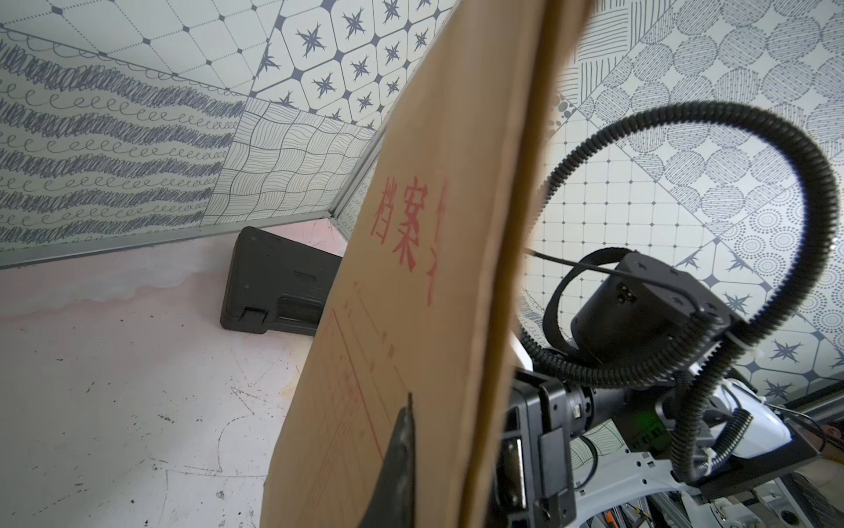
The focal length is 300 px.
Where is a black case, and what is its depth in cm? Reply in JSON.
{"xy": [282, 273], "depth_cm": 54.3}
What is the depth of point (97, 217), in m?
0.435
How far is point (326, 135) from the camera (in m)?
0.677
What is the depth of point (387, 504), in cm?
6.0
